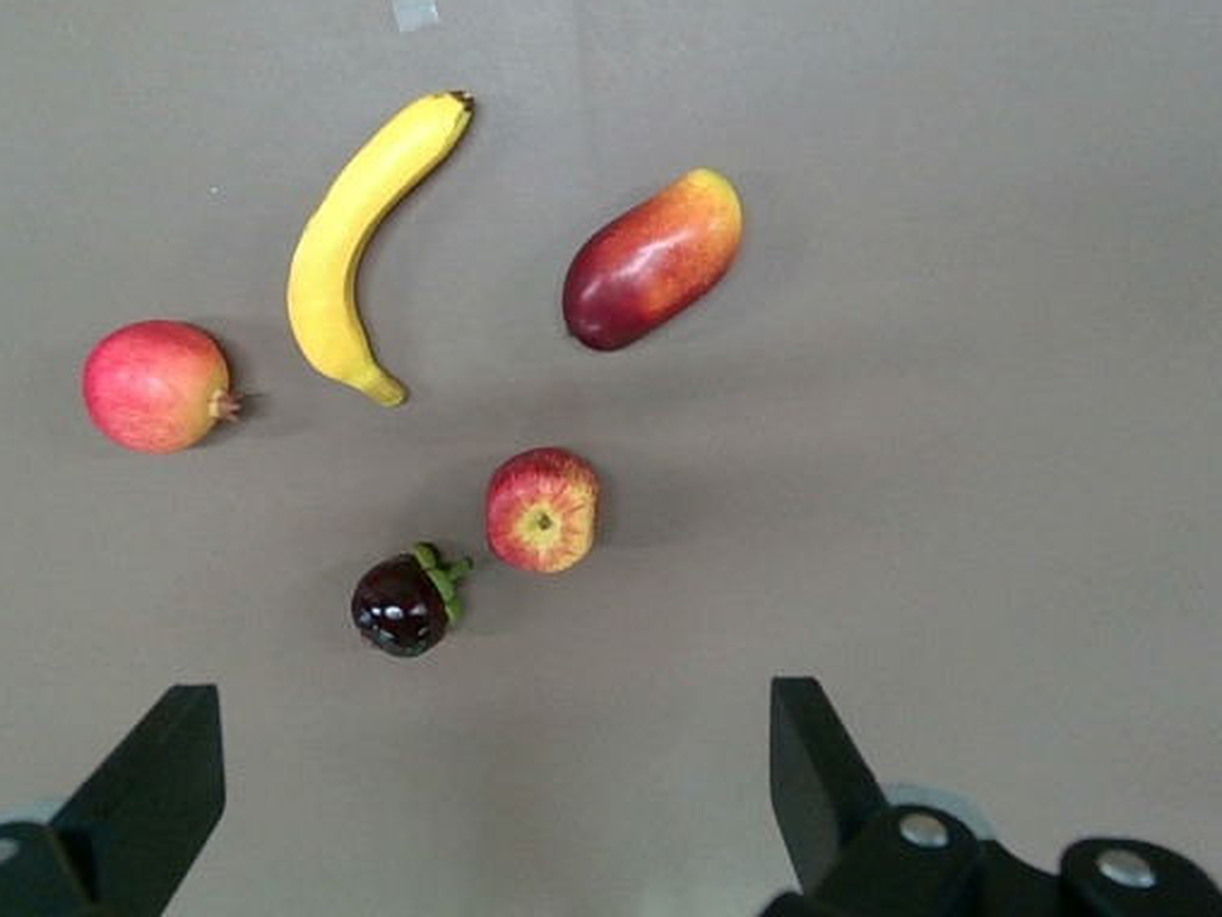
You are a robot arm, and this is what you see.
Question: If the robot turns its camera a little to the left, does the banana move toward the middle of the view? Return JSON.
Answer: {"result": "yes"}

Question: A tray lid slides in from the camera's right side. Which is hidden last: the oblong red-yellow fruit at pixel (674, 244) or the banana? Return JSON.
Answer: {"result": "the banana"}

Question: Using top-left origin pixel coordinates, which of the oblong red-yellow fruit at pixel (674, 244) or the apple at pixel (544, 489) has the maximum vertical coordinate? Return JSON.
Answer: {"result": "the apple"}

Question: If detections are sorted by top-left-origin y in ascending order, which comes first, the apple or the banana? Return JSON.
Answer: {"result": "the banana"}

